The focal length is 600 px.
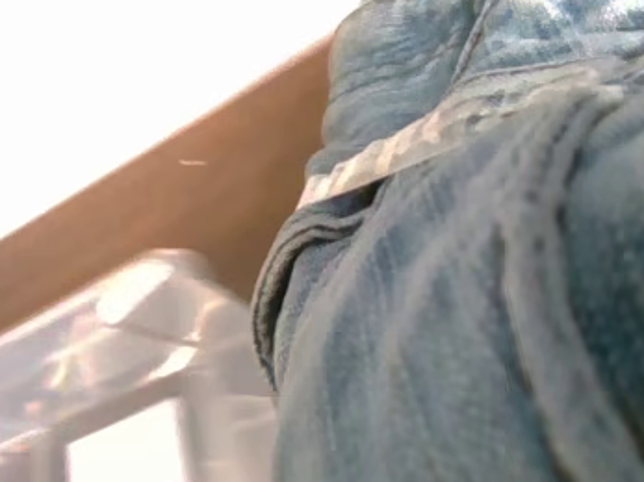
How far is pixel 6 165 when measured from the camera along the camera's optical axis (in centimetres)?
64.3

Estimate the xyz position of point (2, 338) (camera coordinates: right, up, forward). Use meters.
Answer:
(-0.233, -0.072, 0.464)

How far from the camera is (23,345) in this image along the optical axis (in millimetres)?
468

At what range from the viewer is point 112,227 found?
0.628 meters

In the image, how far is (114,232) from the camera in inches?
24.63

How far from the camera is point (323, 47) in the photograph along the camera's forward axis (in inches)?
22.25

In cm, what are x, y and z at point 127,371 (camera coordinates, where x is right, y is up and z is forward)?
(-16.5, -11.2, 53.2)

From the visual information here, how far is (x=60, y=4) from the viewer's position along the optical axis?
0.498m

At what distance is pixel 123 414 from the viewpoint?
53.1 centimetres

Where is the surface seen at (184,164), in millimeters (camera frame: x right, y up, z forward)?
(-132, 75, 607)

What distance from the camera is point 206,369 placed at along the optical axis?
1.648 feet

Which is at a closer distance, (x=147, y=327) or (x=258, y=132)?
(x=147, y=327)

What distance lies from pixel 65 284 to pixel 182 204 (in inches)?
6.14

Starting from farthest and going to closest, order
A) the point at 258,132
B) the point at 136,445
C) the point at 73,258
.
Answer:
the point at 73,258, the point at 258,132, the point at 136,445

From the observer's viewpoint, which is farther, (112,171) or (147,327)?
(112,171)

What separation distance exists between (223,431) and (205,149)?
269mm

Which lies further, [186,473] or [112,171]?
[112,171]

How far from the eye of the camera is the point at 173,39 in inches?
21.60

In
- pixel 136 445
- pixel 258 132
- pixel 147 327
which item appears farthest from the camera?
pixel 258 132

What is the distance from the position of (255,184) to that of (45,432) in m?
0.298

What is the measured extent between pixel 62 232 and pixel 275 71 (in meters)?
0.289

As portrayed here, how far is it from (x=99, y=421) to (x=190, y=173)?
0.240 meters

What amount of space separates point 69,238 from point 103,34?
0.228m
